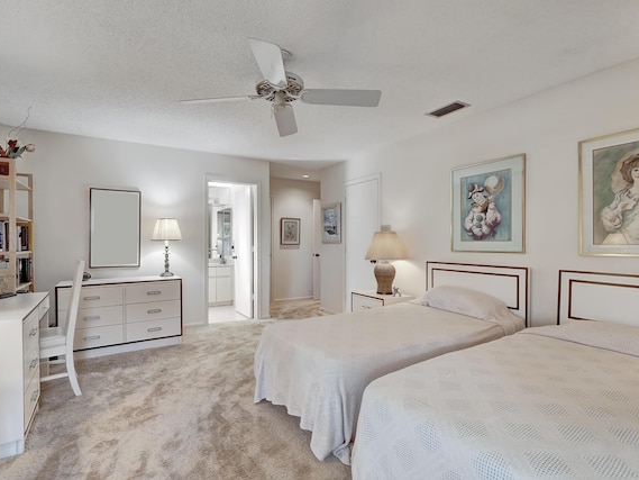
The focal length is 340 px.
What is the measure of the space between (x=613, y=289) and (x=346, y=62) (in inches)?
94.9

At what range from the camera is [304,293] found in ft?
22.5

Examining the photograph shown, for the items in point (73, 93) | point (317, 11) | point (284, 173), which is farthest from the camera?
point (284, 173)

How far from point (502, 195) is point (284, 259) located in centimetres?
430

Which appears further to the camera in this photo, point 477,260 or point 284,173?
point 284,173

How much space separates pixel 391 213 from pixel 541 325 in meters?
2.01

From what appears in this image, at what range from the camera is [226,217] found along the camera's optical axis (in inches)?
242

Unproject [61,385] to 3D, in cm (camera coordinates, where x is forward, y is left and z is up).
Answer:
(272, 216, -121)

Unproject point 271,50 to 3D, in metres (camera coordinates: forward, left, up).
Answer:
(1.73, 0.25, 0.98)

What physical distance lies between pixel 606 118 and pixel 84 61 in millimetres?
3641

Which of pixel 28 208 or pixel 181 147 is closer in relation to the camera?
pixel 28 208

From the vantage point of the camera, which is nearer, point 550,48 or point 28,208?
point 550,48

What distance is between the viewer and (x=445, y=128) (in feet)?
11.9

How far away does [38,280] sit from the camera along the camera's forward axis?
3598 millimetres

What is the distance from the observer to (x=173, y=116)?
321cm

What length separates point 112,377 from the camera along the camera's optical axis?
2902 mm

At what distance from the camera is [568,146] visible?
2.67 metres

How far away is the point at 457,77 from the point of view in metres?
2.53

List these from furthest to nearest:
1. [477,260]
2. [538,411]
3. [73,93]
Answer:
[477,260] → [73,93] → [538,411]

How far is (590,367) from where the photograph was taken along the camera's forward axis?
1.78m

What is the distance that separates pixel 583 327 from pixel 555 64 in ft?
5.83

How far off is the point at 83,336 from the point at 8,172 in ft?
5.55

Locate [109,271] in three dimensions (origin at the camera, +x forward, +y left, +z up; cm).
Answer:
(396, 254, -38)
